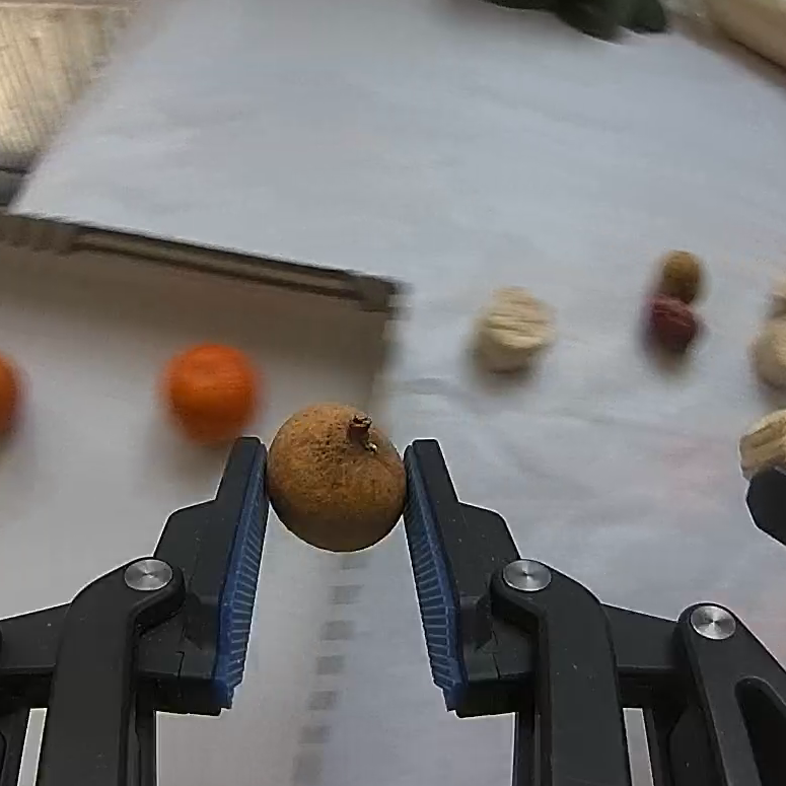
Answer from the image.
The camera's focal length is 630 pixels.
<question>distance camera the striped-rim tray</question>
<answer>22.2 cm</answer>
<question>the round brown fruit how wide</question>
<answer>2.5 cm</answer>
